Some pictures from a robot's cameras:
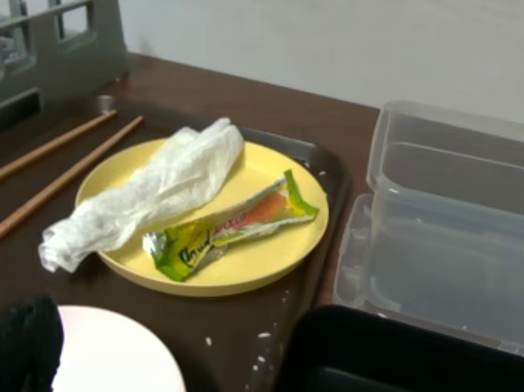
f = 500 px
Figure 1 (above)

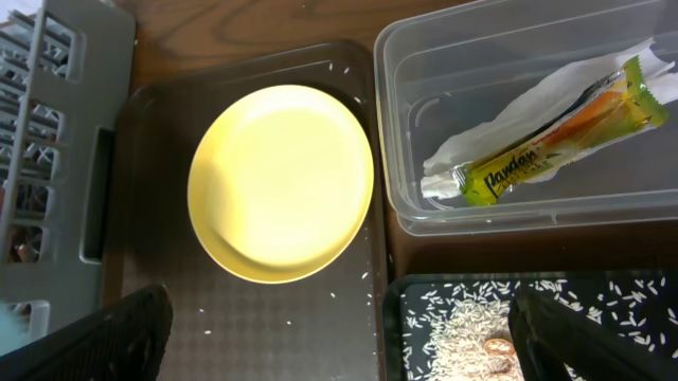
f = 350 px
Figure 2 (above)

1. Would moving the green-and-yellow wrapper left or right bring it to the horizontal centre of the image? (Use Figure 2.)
Left
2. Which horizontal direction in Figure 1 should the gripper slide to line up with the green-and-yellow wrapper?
Left
